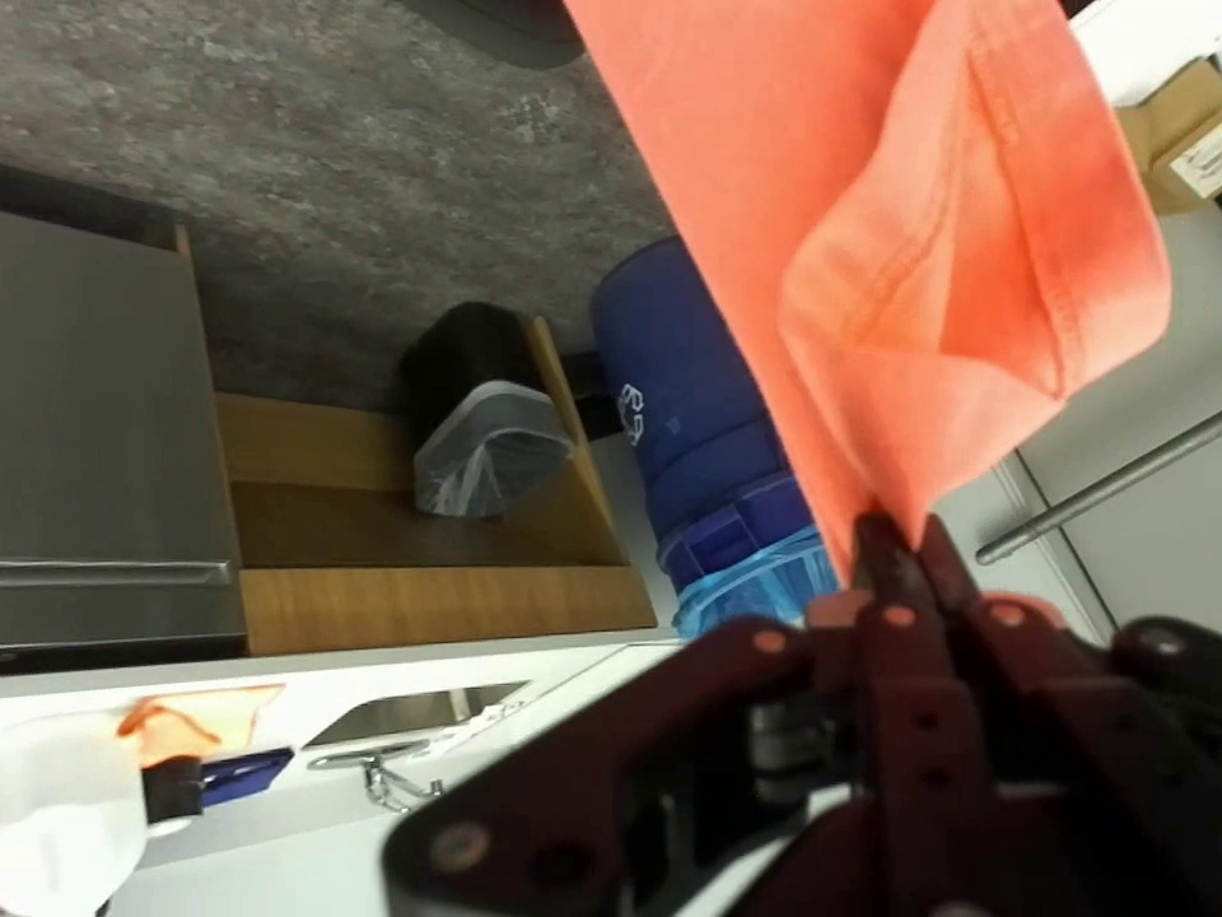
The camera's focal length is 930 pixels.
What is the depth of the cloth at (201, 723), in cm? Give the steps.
Real size ~ 20.4 cm
Endpoints: (122, 738), (257, 713)
Size in pixels = sqrt((257 - 122)**2 + (738 - 713)**2) = 137 px
Distance from the camera = focal length * real size / size in pixels = 930 * 20.4 / 137 = 138.5 cm
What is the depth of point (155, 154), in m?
1.68
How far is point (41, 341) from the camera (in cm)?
145.5
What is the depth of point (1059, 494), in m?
2.19
